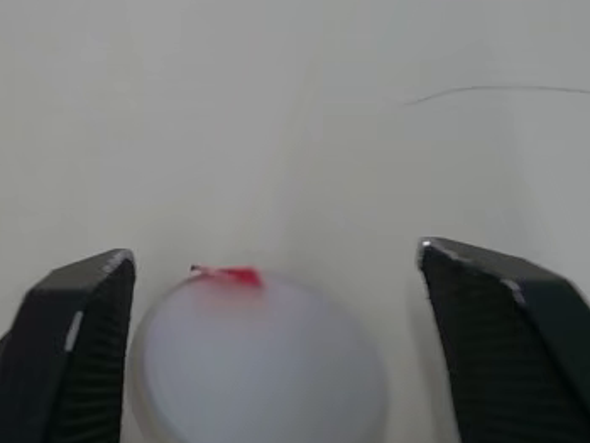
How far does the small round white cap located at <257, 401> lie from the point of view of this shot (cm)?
8.8
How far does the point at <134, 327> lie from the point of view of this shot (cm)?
10.8
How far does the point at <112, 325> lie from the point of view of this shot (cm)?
8.1
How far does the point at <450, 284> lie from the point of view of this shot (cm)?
9.7
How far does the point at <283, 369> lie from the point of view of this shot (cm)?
9.1
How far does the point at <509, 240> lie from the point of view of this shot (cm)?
13.2
